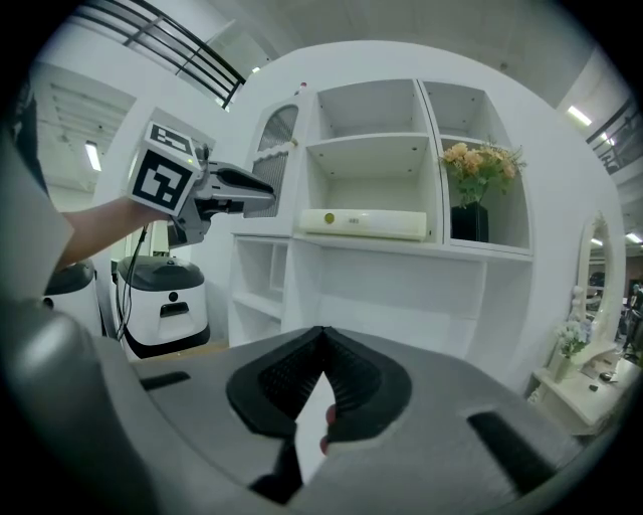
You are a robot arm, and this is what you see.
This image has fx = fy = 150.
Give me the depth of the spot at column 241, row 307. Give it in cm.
about 58.8 cm
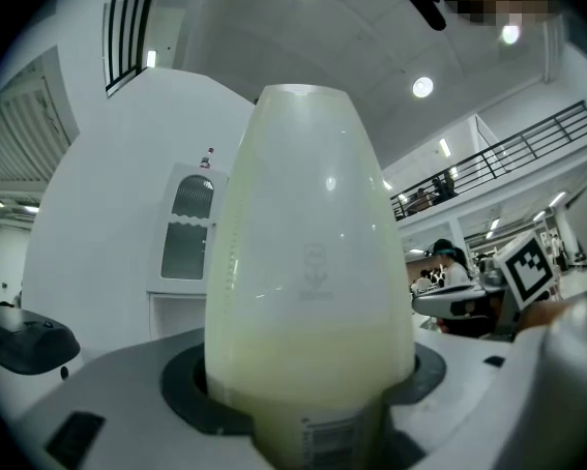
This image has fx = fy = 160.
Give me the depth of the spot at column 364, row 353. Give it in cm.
about 5.7 cm
